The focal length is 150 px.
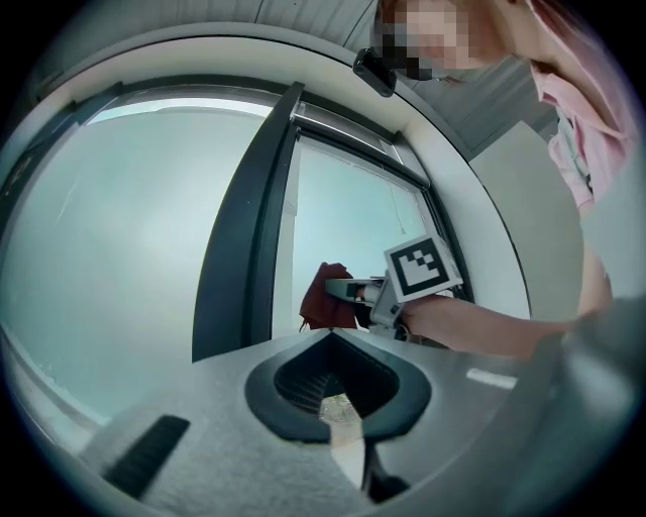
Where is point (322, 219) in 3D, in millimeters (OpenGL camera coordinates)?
(-8, 120, -486)

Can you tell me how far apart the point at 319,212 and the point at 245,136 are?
17.94 inches

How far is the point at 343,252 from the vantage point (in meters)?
0.468

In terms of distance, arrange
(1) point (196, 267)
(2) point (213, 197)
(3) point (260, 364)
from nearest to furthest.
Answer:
(3) point (260, 364) → (1) point (196, 267) → (2) point (213, 197)

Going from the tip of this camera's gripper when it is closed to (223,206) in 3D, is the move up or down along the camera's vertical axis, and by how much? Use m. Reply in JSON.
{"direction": "up", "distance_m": 0.151}

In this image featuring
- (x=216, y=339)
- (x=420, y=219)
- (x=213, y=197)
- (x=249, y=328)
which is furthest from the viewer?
(x=420, y=219)

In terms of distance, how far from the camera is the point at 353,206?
575 mm

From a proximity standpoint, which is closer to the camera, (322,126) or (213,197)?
(213,197)

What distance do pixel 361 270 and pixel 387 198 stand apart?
456mm

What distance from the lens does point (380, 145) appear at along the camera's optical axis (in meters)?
1.001

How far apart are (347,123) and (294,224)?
3.506 ft

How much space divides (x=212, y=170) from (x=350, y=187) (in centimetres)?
52.5

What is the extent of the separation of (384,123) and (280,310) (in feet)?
5.067

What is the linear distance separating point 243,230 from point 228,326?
16.4 cm

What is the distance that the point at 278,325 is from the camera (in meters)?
0.318

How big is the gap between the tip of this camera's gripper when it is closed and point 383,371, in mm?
52

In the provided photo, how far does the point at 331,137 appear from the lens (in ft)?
1.780

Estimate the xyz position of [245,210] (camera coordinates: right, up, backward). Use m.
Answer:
(-0.154, 0.090, -0.271)

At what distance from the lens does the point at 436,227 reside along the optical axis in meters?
0.726

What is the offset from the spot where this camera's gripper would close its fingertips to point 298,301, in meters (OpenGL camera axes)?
(-0.073, -0.056, -0.250)

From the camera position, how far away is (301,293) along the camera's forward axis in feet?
1.215

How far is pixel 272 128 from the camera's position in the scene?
0.413 metres

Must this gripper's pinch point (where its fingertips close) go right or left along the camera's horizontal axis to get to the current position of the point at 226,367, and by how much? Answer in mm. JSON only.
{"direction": "left", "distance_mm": 55}

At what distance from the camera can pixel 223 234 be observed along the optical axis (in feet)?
0.777

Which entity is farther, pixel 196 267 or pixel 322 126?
pixel 322 126

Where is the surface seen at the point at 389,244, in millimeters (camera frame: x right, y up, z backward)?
(252, 46, -572)

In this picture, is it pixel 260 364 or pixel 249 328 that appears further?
pixel 249 328
